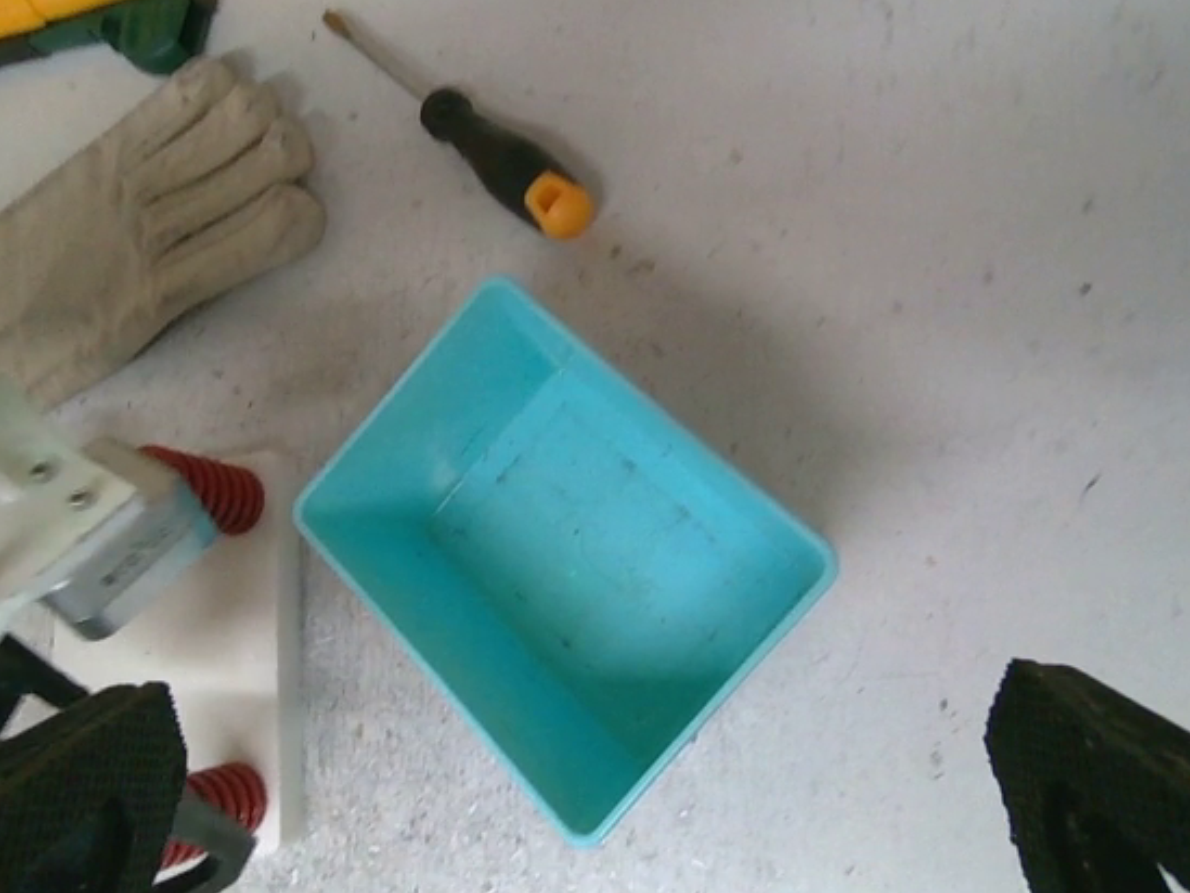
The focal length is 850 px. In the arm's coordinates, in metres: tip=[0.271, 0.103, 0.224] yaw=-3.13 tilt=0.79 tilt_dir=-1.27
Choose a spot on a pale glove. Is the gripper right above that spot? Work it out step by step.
Pale glove: at (180, 206)
Going straight down, the gripper lands at: (725, 690)
Offset right in the image ≈ -0.249 m
Offset up in the image ≈ 0.215 m
Image right, in the arm's axes = (cos(yaw), sin(yaw)) = (cos(-3.13), sin(-3.13)) = (-1.000, -0.012)
Image up, in the arm's axes = (-sin(yaw), cos(yaw)) = (0.012, -1.000)
Move = offset right × image right + offset up × image up = -0.249 × (-1.000, -0.012) + 0.215 × (0.012, -1.000) = (0.252, -0.212) m
Target = tip + move = (0.271, 0.103) + (0.252, -0.212) = (0.523, -0.109) m
Distance to move = √(0.252² + (-0.212)²) = 0.329 m
Lined up (within 0.02 m)? 0.329 ≥ 0.02, so no
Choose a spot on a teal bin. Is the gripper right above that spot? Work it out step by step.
Teal bin: at (584, 575)
Going straight down, the gripper lands at: (725, 690)
Offset right in the image ≈ -0.059 m
Offset up in the image ≈ 0.040 m
Image right, in the arm's axes = (cos(yaw), sin(yaw)) = (cos(-3.13), sin(-3.13)) = (-1.000, -0.012)
Image up, in the arm's axes = (-sin(yaw), cos(yaw)) = (0.012, -1.000)
Move = offset right × image right + offset up × image up = -0.059 × (-1.000, -0.012) + 0.040 × (0.012, -1.000) = (0.059, -0.039) m
Target = tip + move = (0.271, 0.103) + (0.059, -0.039) = (0.330, 0.064) m
Distance to move = √(0.059² + (-0.039)²) = 0.071 m
Lined up (within 0.02 m)? 0.071 ≥ 0.02, so no
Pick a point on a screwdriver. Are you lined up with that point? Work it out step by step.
Screwdriver: at (516, 170)
Going straight down, the gripper lands at: (725, 690)
Offset right in the image ≈ -0.076 m
Offset up in the image ≈ 0.196 m
Image right, in the arm's axes = (cos(yaw), sin(yaw)) = (cos(-3.13), sin(-3.13)) = (-1.000, -0.012)
Image up, in the arm's axes = (-sin(yaw), cos(yaw)) = (0.012, -1.000)
Move = offset right × image right + offset up × image up = -0.076 × (-1.000, -0.012) + 0.196 × (0.012, -1.000) = (0.078, -0.195) m
Target = tip + move = (0.271, 0.103) + (0.078, -0.195) = (0.349, -0.092) m
Distance to move = √(0.078² + (-0.195)²) = 0.210 m
Lined up (within 0.02 m)? 0.210 ≥ 0.02, so no
